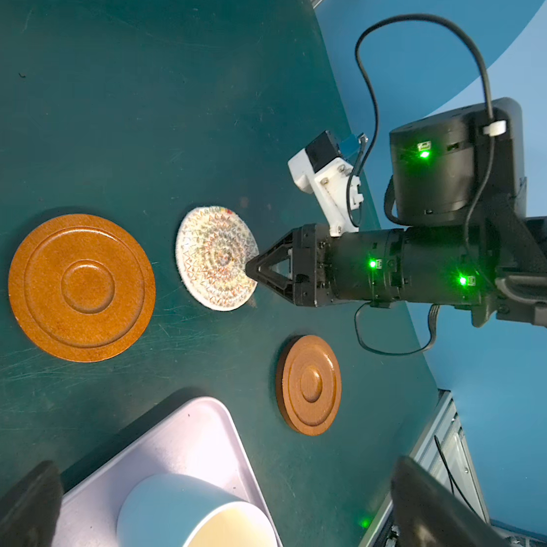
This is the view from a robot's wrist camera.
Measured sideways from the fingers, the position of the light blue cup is 0.028 m to the left.
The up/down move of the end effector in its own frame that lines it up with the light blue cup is 0.123 m down.
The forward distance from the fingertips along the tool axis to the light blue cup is 0.063 m.
